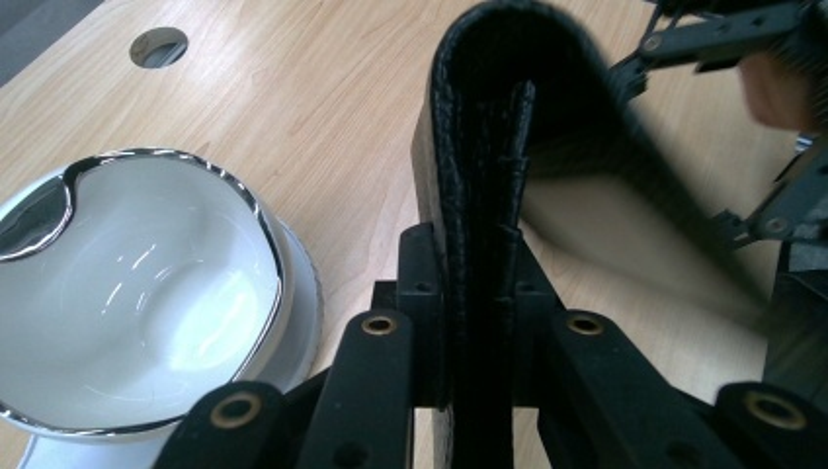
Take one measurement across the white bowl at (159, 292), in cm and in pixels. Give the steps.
Real size ≈ 12.5 cm
Edges: (160, 151), (160, 432)
Apparent size = 432 − 151 = 281 px
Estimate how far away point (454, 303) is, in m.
0.081
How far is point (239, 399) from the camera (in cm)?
6.1
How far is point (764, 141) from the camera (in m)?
0.325
